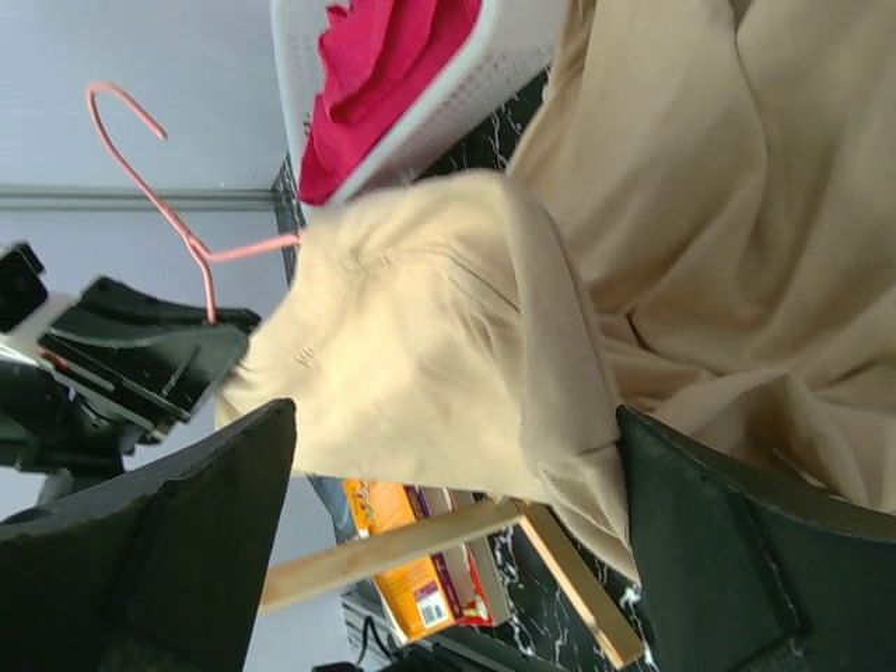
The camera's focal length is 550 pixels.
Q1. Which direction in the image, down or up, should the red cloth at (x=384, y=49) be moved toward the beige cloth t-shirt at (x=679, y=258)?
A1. down

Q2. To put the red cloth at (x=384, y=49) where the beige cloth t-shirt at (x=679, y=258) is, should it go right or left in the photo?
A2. right

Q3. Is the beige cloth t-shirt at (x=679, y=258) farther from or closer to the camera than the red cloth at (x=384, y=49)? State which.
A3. closer

